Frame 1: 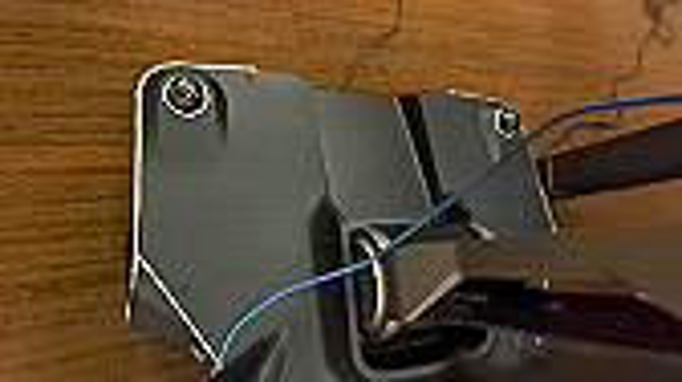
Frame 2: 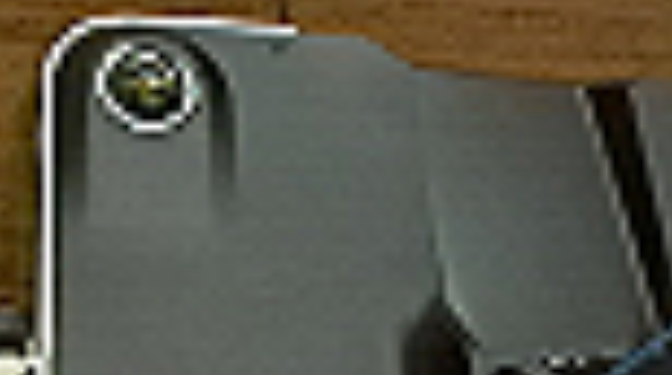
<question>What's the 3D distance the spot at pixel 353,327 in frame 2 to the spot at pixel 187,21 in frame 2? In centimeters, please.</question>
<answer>22.2</answer>
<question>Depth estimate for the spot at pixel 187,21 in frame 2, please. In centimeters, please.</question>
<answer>54.1</answer>
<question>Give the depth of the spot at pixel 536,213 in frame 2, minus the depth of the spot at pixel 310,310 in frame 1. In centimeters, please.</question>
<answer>15.6</answer>
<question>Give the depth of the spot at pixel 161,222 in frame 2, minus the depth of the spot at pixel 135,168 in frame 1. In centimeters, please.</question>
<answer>6.5</answer>
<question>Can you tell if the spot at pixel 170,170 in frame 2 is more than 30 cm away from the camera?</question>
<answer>Yep</answer>
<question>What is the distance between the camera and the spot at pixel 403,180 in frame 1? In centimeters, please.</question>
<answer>59.1</answer>
